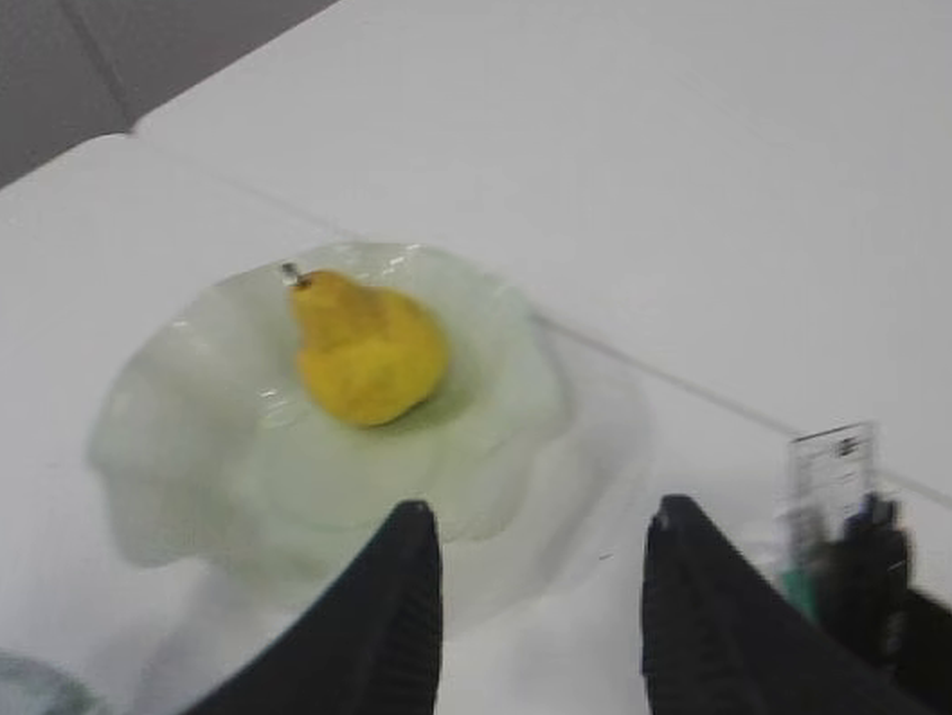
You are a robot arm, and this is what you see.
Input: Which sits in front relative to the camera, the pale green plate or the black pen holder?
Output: the black pen holder
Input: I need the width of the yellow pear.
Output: around 72mm
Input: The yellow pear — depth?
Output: around 423mm
